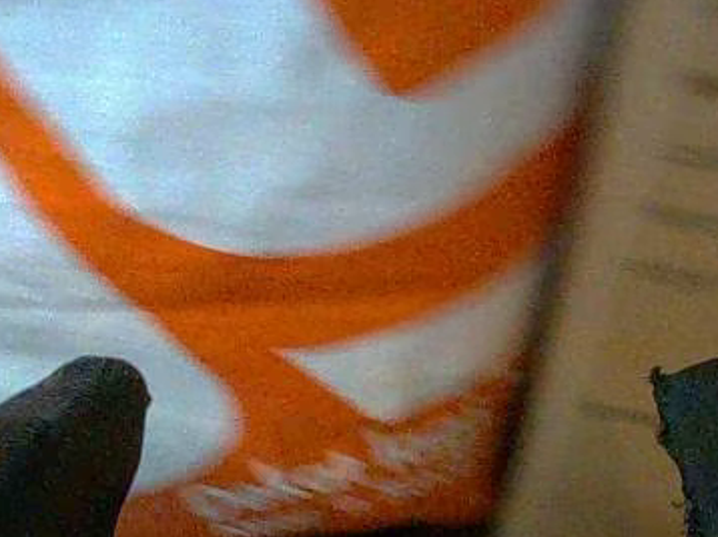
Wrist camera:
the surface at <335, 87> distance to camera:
18.7 centimetres.
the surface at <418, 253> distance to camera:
22.0 centimetres.
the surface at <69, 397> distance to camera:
8.3 centimetres.
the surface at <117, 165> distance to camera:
19.5 centimetres.
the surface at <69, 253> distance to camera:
20.9 centimetres.
